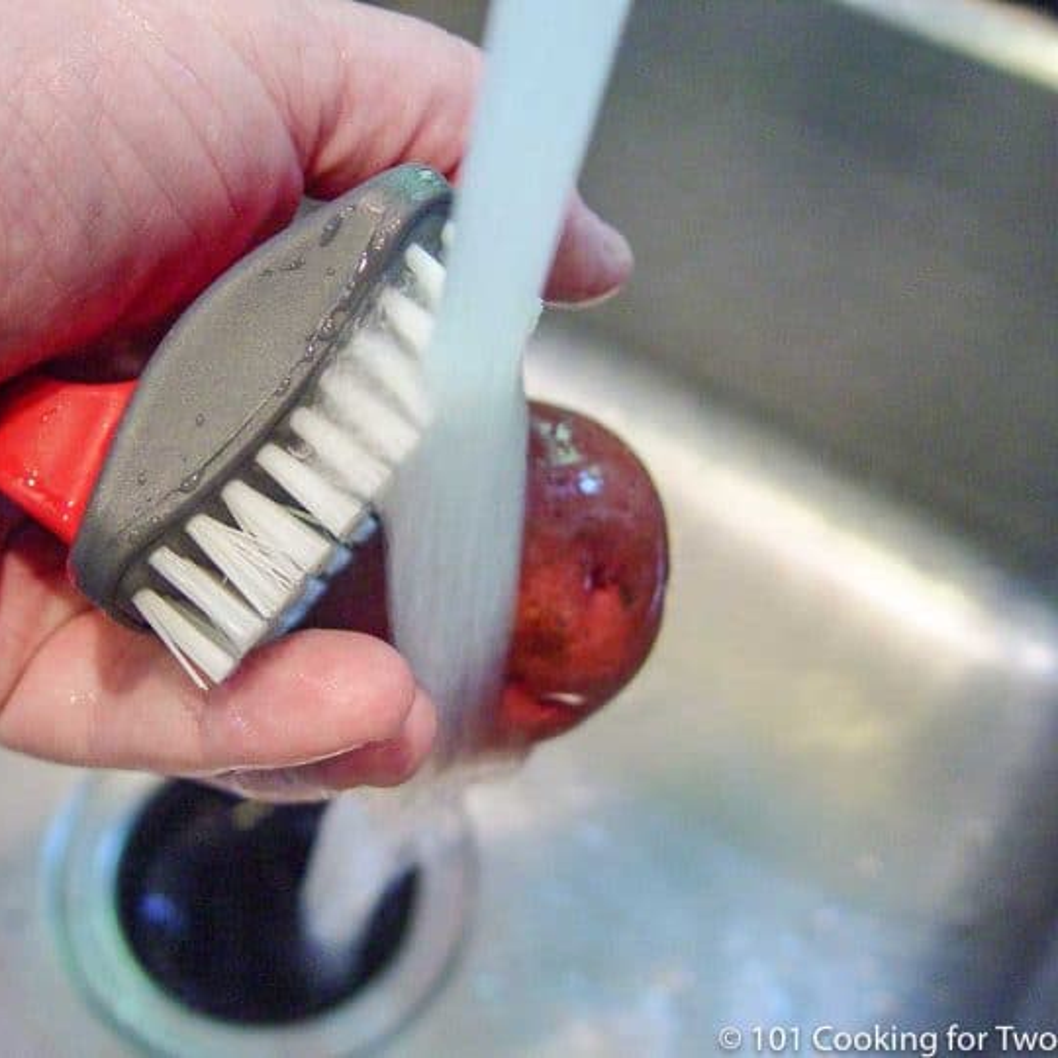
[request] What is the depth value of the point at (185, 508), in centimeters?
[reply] Around 36.1 centimeters
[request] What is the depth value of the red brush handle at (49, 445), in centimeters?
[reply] Around 40.1 centimeters
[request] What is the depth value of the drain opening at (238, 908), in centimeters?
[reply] Around 51.6 centimeters
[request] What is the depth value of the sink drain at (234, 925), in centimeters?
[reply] Around 51.3 centimeters
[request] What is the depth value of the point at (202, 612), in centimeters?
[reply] Around 37.5 centimeters
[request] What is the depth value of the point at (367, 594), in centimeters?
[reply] Around 40.8 centimeters
